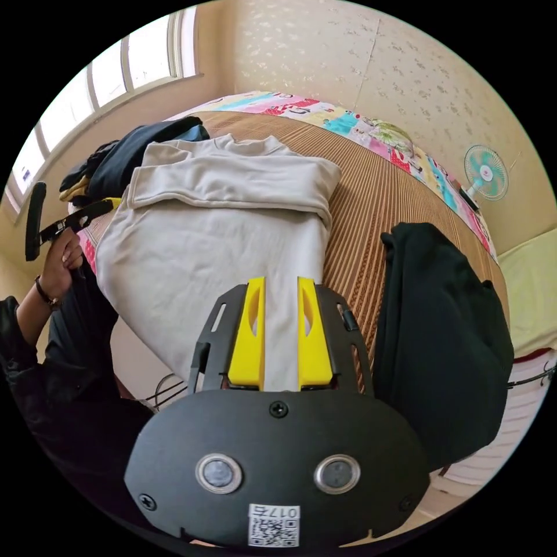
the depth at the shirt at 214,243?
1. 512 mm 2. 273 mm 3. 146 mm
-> 2. 273 mm
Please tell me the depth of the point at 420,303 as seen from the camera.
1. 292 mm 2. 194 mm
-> 2. 194 mm
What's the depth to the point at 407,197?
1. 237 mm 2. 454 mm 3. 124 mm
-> 2. 454 mm
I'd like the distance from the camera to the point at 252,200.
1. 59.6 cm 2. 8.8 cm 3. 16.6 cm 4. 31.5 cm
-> 4. 31.5 cm
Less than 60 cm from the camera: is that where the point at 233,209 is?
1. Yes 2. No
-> 1. Yes
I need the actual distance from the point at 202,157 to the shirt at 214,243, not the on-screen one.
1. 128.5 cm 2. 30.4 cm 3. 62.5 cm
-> 2. 30.4 cm
